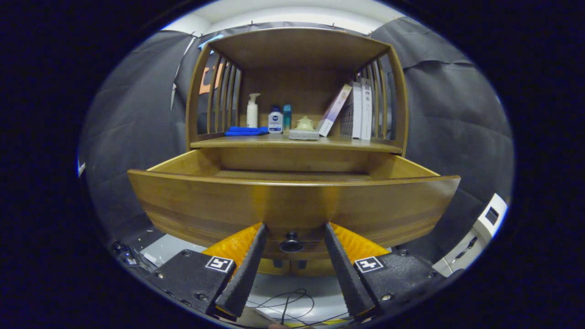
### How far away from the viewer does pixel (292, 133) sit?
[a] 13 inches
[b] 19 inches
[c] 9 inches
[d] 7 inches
a

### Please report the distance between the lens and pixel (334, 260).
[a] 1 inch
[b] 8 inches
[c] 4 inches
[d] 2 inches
c

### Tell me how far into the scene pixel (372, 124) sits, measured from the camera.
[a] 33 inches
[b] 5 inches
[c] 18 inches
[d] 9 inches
c

